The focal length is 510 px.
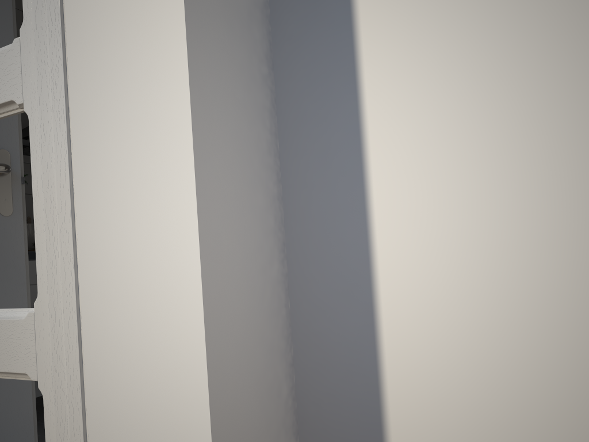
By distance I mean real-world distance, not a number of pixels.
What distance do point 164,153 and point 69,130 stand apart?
0.17m

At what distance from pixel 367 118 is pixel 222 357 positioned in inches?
14.8

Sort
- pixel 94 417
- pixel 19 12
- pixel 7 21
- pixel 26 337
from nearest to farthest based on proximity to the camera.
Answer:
pixel 94 417 < pixel 26 337 < pixel 7 21 < pixel 19 12

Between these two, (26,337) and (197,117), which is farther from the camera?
(26,337)

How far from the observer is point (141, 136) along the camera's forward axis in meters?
0.62

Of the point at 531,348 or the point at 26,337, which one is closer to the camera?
the point at 531,348

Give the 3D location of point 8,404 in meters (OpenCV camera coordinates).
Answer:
(-0.91, 0.52, 1.62)

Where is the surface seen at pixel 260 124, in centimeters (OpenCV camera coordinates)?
(-5, -17, 73)

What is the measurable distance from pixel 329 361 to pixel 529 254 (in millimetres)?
307

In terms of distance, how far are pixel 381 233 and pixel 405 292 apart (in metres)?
0.09

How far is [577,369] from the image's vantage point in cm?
59

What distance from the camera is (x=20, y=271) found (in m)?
1.67

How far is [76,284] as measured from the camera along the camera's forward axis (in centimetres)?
68

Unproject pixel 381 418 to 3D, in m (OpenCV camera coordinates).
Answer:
(0.12, 0.24, 0.70)

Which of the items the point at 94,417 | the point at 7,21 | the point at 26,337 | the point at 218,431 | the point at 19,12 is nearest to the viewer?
the point at 218,431

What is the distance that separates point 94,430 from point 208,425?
0.62ft

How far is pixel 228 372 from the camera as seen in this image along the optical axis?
62 centimetres

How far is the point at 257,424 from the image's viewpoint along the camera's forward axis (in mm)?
663

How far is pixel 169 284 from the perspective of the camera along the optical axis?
23.8 inches

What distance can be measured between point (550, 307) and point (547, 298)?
10mm

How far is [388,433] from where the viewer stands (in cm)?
70

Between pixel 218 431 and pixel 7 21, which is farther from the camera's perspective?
pixel 7 21

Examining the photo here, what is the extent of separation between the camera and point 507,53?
2.06 feet
